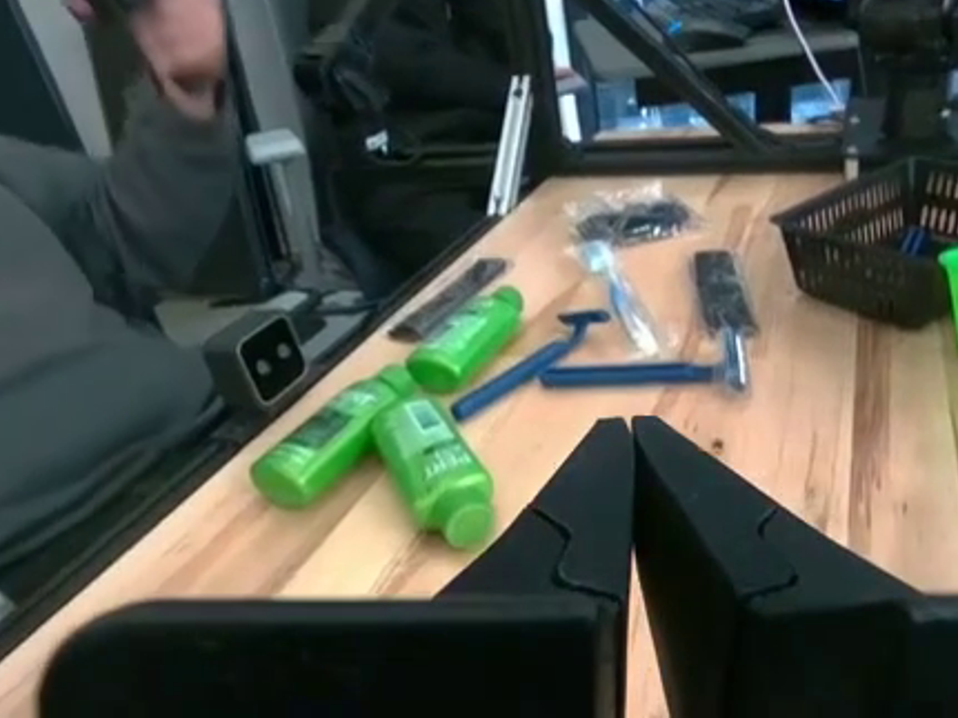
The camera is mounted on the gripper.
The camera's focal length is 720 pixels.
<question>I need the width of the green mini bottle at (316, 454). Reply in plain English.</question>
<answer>Best guess: 3cm.</answer>
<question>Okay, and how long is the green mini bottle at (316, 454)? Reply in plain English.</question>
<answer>My estimate is 10cm.</answer>
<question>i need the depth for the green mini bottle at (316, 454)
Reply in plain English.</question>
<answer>About 35cm from the camera.</answer>
